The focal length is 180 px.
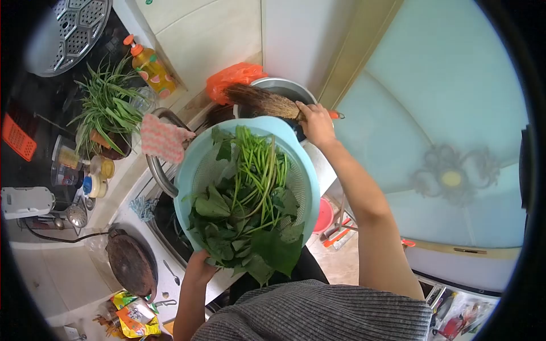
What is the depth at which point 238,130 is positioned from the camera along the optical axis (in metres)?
0.340

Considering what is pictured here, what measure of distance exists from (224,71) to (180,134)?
1.049 ft

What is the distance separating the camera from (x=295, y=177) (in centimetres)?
38.0

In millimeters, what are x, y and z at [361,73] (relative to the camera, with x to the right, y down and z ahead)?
(233, -233, 334)

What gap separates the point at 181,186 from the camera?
35.9 centimetres

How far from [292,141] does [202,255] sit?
293mm

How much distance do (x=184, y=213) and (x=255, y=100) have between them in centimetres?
34.9

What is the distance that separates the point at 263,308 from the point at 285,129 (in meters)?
0.305

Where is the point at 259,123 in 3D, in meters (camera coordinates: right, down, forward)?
(-0.013, -0.084, 0.318)

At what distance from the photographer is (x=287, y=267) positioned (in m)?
0.297

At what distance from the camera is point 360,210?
296 millimetres

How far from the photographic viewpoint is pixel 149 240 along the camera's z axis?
57.8 centimetres

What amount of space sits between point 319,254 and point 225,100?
4.151 feet

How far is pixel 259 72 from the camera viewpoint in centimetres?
56.7

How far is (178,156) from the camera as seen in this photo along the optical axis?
0.344 metres

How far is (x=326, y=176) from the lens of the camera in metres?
0.640

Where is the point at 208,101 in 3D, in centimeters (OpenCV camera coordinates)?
(-22.5, -26.6, 62.6)

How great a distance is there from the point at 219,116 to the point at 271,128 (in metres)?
0.382
